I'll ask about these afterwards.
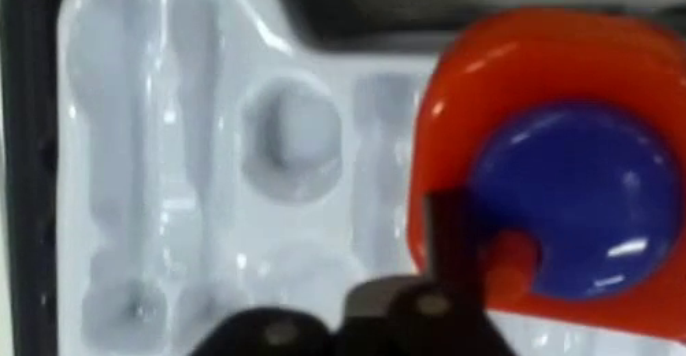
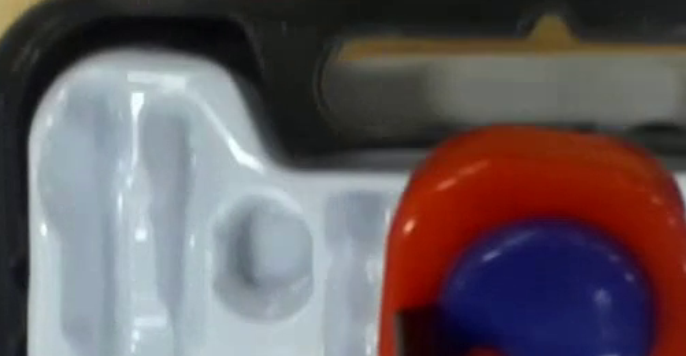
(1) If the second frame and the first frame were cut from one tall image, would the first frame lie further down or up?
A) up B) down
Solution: B)
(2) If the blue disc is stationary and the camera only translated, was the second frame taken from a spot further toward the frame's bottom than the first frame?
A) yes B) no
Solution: B)
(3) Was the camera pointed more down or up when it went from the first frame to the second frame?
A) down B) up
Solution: B)
